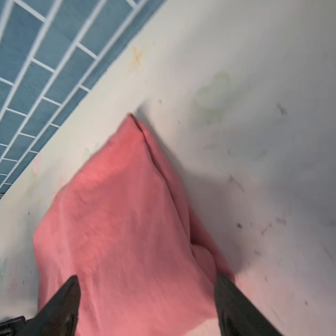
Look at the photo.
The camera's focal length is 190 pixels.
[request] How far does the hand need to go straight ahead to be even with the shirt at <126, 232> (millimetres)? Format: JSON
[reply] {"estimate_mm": 64}
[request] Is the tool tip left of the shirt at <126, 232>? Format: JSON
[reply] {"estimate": false}
